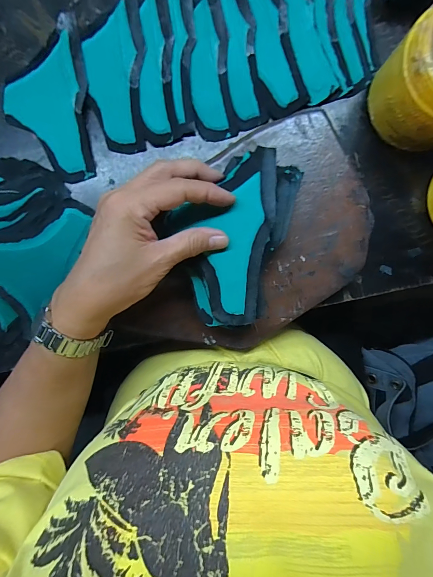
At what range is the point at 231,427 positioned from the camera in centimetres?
21.1

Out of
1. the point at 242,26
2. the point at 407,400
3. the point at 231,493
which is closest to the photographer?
the point at 231,493

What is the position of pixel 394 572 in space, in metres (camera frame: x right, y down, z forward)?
(0.082, 0.131, 0.139)

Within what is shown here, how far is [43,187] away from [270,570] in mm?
334

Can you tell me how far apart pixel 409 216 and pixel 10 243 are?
383 millimetres

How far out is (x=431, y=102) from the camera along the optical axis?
245 mm

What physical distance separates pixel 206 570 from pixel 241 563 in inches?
0.69

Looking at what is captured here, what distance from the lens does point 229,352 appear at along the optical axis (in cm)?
32.4

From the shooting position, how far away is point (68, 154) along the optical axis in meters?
0.31

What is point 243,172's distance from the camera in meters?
0.26

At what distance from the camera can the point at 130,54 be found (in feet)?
0.98

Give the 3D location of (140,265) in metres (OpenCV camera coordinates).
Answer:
(-0.053, -0.016, 0.219)

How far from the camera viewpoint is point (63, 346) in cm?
23.2

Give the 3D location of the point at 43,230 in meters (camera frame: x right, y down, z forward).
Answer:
(-0.157, -0.052, 0.287)

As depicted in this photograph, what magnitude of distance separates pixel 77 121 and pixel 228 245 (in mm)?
199

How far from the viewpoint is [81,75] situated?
0.997 feet

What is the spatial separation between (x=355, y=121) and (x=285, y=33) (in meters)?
0.11

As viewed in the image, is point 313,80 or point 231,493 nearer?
point 231,493

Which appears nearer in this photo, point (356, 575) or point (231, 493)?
point (356, 575)

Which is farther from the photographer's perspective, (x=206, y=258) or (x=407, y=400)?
(x=407, y=400)

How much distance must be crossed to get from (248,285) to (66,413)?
0.20 metres

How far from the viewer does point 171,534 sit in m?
0.16

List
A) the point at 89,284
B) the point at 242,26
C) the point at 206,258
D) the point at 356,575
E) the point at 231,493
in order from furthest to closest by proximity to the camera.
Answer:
the point at 242,26 > the point at 206,258 > the point at 89,284 > the point at 231,493 > the point at 356,575
